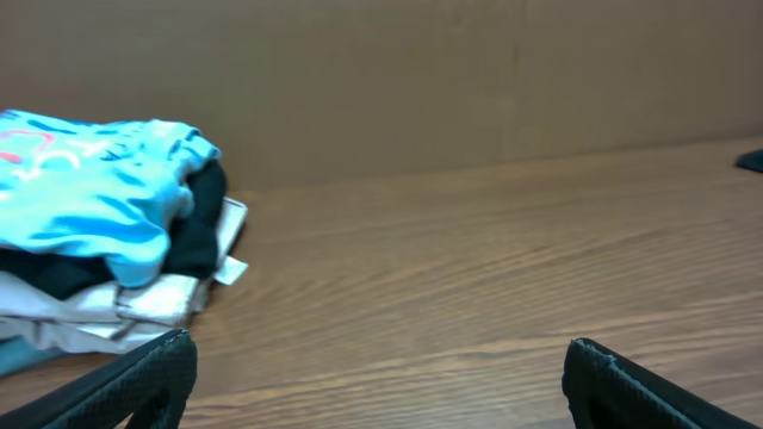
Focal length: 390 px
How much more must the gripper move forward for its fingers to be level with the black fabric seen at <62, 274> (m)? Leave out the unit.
0.154

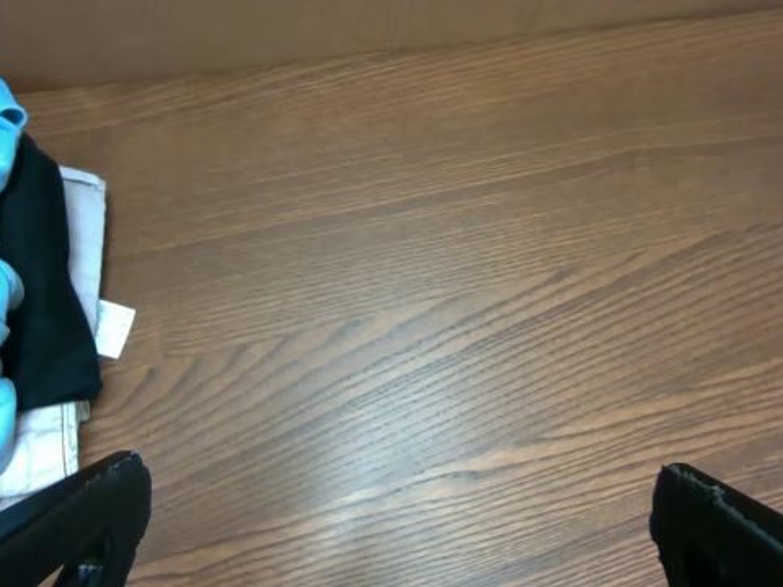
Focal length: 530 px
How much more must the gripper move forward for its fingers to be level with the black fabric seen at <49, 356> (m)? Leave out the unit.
0.180

